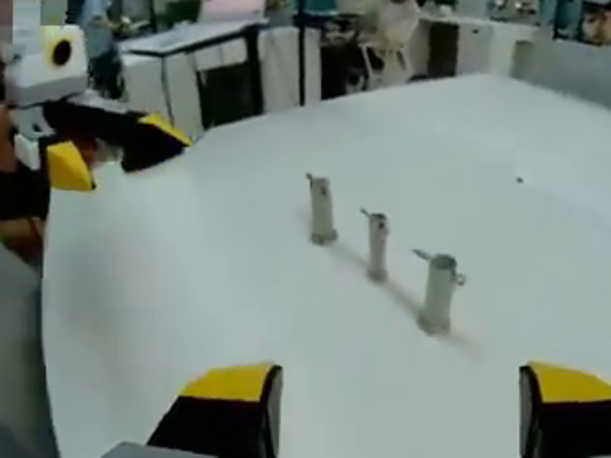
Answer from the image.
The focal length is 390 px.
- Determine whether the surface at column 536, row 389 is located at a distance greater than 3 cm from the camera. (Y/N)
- Y
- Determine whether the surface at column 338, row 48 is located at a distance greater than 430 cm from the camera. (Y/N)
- N
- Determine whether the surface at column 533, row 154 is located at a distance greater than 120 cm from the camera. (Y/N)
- N
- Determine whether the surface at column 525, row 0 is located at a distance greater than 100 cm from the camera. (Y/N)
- Y
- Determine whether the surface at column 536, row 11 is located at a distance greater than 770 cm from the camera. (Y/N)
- N
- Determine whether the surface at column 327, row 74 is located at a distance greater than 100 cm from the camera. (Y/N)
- Y
